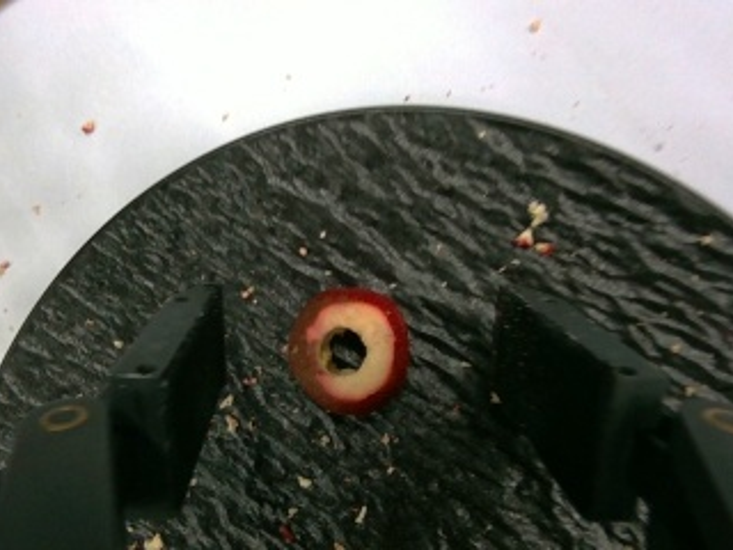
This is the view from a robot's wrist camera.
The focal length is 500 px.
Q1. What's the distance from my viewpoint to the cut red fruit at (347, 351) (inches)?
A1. 4.4 in

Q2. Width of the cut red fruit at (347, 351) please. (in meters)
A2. 0.028 m

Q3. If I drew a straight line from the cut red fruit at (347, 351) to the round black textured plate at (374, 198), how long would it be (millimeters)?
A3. 40 mm

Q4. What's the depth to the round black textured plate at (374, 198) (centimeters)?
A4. 12.6 cm

